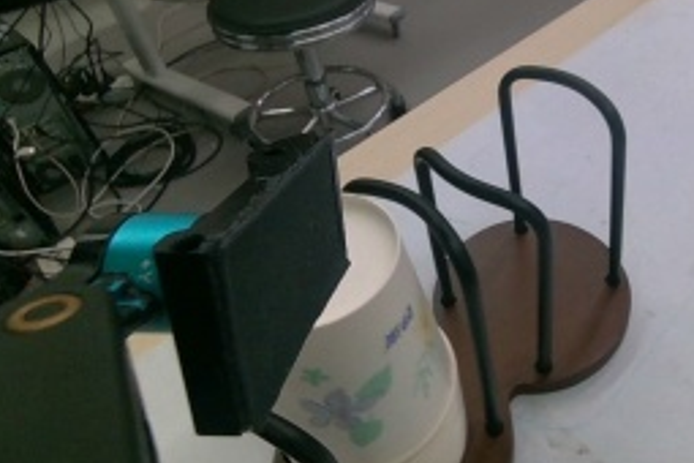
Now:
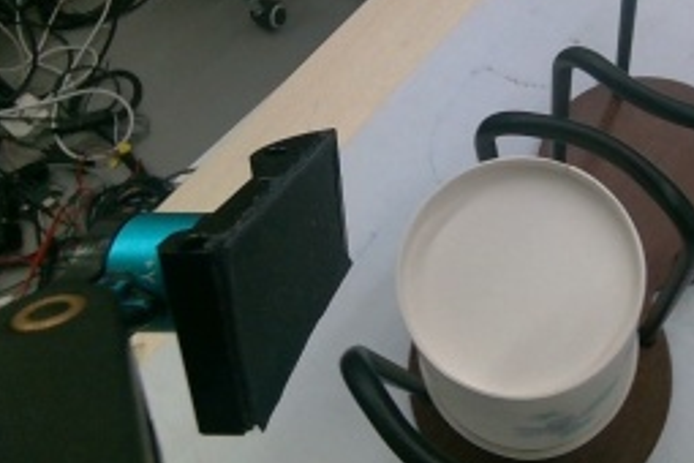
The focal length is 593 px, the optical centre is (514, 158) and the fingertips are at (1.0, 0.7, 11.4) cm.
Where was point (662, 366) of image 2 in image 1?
[504, 456]
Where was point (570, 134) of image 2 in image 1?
[409, 203]
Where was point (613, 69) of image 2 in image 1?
[452, 170]
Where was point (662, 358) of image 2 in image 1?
[506, 448]
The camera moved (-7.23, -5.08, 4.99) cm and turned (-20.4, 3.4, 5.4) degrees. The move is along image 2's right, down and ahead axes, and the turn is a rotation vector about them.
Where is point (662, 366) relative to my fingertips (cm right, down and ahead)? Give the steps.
Same point in image 1: (504, 456)
Lens distortion: small
With the camera's turn undone = (504, 456) rotated by (20.4, -3.4, -5.4) degrees = (487, 225)
Shift in x = 487 - 662 = -175 px
Pixels from centre = 487 - 514 = -27 px
Depth = (focal length · move right - pixels from centre · move ahead) / shift = (593 · (-7.23) - (-27) · 4.99) / (-175) = (-4287.39 - (-134.73)) / (-175) = -4152.66 / (-175) = 23.7 cm
Right of the camera = (x - centre x) · depth / focal length = (662 - 514) · 23.7 / 593 = 5.9 cm
Down from the camera = (y - centre y) · depth / focal length = (366 - 158) · 23.7 / 593 = 8.3 cm
From the fingertips = (right, down, depth) - fingertips = (5.9, 8.3, 23.7) - (1.0, 0.7, 11.4) = (4.9, 7.6, 12.3) cm
Between the fingers? no
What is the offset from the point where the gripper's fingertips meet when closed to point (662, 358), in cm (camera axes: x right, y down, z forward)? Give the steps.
Same point in image 1: (506, 448)
Lens distortion: small
With the camera's turn undone = (506, 448) rotated by (20.4, -3.4, -5.4) degrees = (488, 218)
Shift in x = 488 - 662 = -174 px
Pixels from centre = 488 - 514 = -26 px
Depth = (focal length · move right - pixels from centre · move ahead) / shift = (593 · (-7.23) - (-26) · 4.99) / (-174) = (-4287.39 - (-129.74)) / (-174) = -4157.65 / (-174) = 23.9 cm
Right of the camera = (x - centre x) · depth / focal length = (662 - 514) · 23.9 / 593 = 6.0 cm
Down from the camera = (y - centre y) · depth / focal length = (358 - 158) · 23.9 / 593 = 8.1 cm
From the fingertips = (right, down, depth) - fingertips = (6.0, 8.1, 23.9) - (1.0, 0.7, 11.4) = (5.0, 7.4, 12.5) cm
Between the fingers? no
